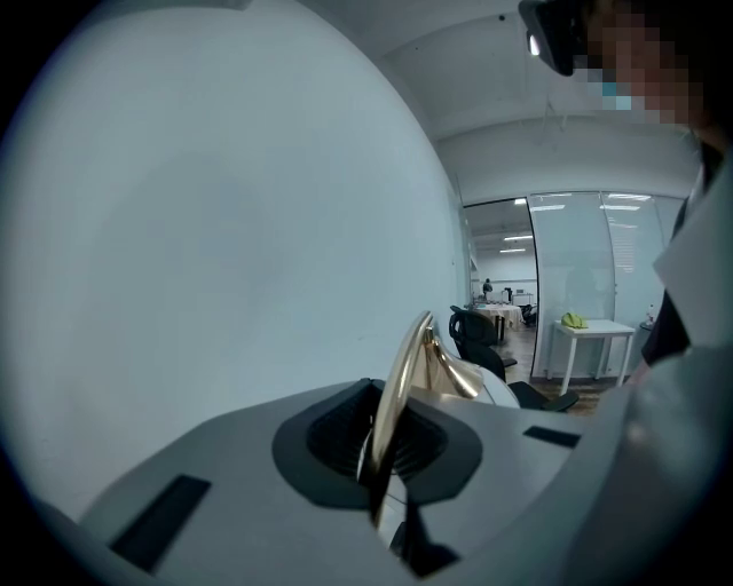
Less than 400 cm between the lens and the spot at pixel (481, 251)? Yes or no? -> no
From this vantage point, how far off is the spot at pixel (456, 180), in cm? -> 199.5 cm
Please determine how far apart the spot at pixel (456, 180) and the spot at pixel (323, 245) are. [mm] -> 2572 mm
